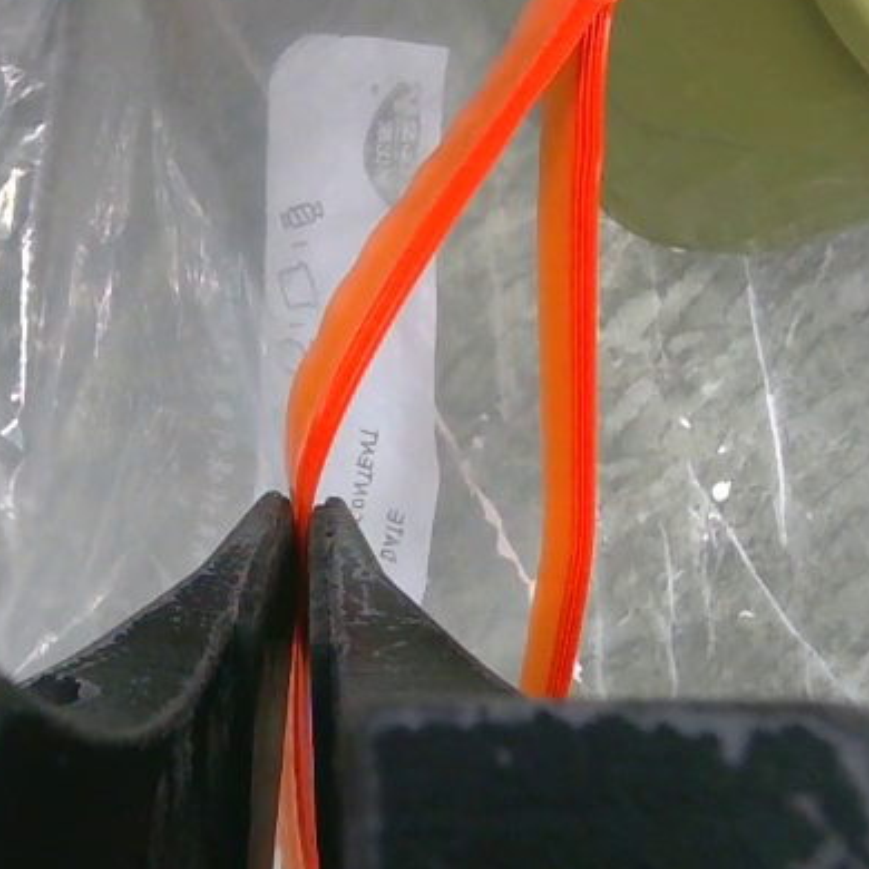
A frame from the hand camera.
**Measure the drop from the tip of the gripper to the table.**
7.1 inches

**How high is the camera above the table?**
12.9 inches

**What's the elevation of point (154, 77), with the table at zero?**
0.0 inches

